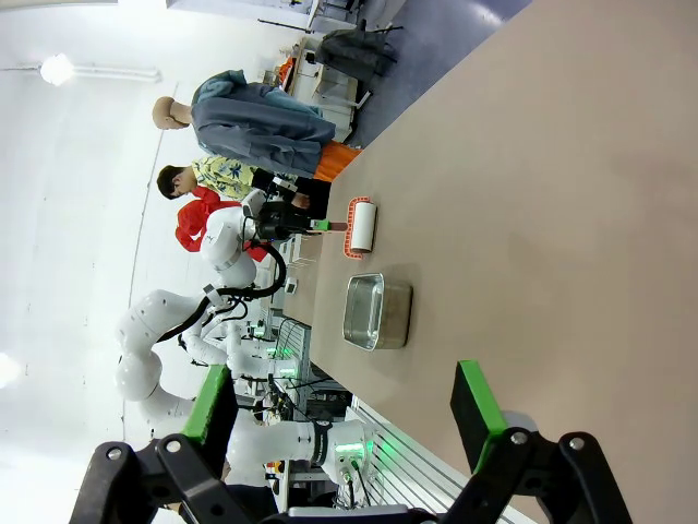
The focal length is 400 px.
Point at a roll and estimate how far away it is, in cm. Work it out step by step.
Pixel: (364, 212)
Edges: (360, 252), (366, 202)
Apparent size = √((366 - 360)² + (252 - 202)²) = 50 px
Actual size ≈ 10.6 cm
Depth = focal length × actual size / apparent size = 400 × 10.6 / 50 = 84.8 cm
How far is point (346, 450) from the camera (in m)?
1.006
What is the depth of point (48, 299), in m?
3.630
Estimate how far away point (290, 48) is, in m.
3.999
